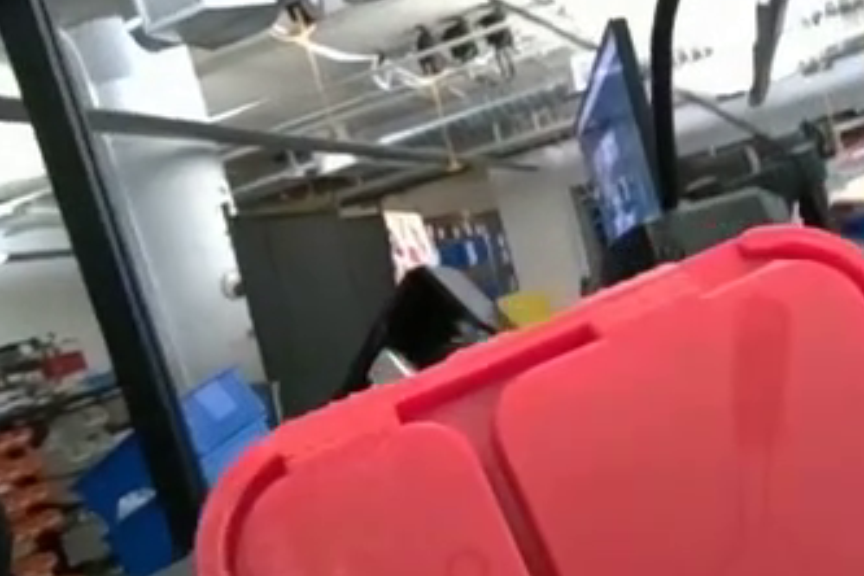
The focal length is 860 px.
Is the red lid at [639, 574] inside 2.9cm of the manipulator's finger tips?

no

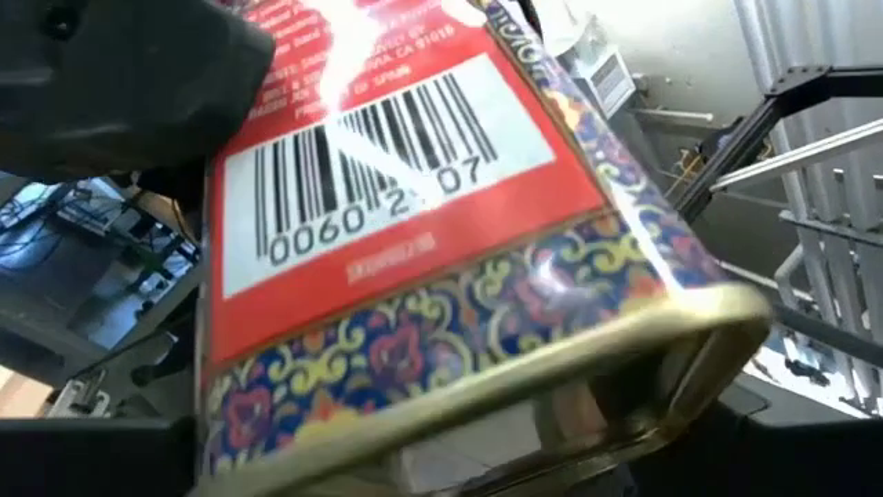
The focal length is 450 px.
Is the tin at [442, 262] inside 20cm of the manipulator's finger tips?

yes

